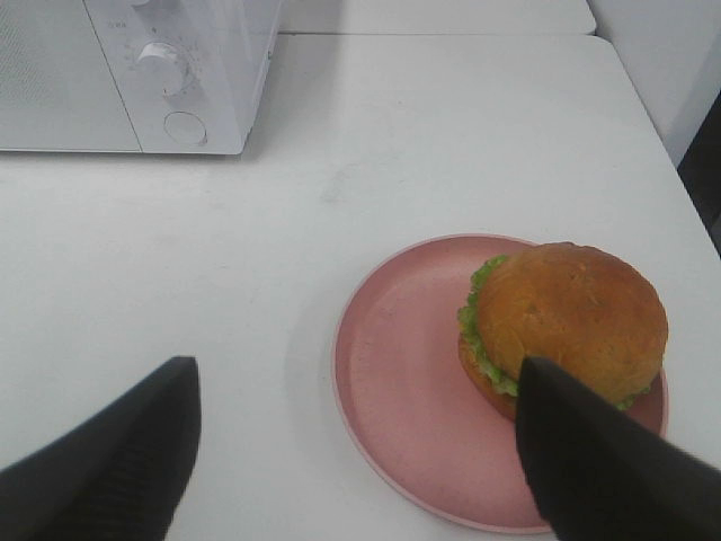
How much approach distance remains between the fingertips and the burger?
16.8 cm
Identify whether the round pink plate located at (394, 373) is left or right of the gripper in the image.
right
find the forward offset of the round pink plate from the fingertips along the tool axis
23.1 cm
Looking at the image, how far left or right of the fingertips is the burger?
11.3 cm to the right
